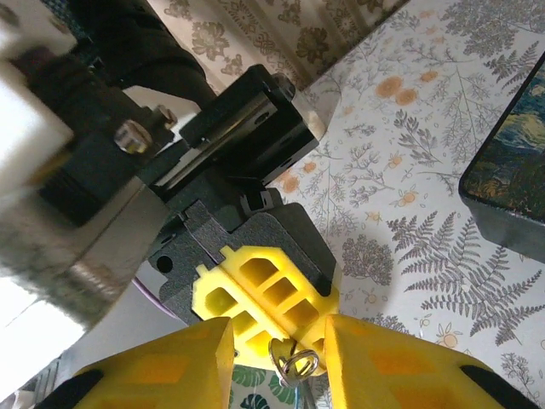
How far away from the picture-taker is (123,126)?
0.068 m

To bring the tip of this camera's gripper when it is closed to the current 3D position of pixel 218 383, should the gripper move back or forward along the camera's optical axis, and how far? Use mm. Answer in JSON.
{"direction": "back", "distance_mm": 22}

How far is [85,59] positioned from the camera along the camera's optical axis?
0.129 meters

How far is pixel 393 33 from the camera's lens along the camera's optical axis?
53.8cm

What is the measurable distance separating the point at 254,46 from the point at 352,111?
24.5cm

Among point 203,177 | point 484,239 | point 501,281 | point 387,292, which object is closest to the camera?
point 203,177

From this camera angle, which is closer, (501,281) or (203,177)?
(203,177)

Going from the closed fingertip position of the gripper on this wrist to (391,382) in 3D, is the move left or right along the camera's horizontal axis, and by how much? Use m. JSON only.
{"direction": "right", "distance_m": 0.020}

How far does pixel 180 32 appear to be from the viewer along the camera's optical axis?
572mm

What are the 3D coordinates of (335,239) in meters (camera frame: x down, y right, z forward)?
(0.044, 0.075, 0.413)

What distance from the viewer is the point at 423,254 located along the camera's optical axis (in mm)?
338

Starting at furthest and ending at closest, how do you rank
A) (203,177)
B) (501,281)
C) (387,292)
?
(387,292) > (501,281) > (203,177)

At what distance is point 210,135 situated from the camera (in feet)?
0.356

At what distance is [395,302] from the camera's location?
1.089ft

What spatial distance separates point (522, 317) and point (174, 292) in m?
0.283

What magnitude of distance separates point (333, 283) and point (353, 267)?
0.276 m

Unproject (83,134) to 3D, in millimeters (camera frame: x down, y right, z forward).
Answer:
(-13, -35, 61)

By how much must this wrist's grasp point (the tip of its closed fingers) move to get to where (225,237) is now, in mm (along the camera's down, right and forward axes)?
(-25, -18, 16)

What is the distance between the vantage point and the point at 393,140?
17.03 inches

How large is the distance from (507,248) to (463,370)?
288 mm

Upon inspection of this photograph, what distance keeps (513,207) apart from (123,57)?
254 mm

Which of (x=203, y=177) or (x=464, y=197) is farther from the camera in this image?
(x=464, y=197)

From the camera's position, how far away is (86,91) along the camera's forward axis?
6.6 cm

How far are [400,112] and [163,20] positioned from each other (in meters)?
0.414

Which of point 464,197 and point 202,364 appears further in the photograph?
point 464,197

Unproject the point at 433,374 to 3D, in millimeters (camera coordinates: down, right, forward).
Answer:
(31, 29, 60)

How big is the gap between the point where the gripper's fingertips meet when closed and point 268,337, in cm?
3.5
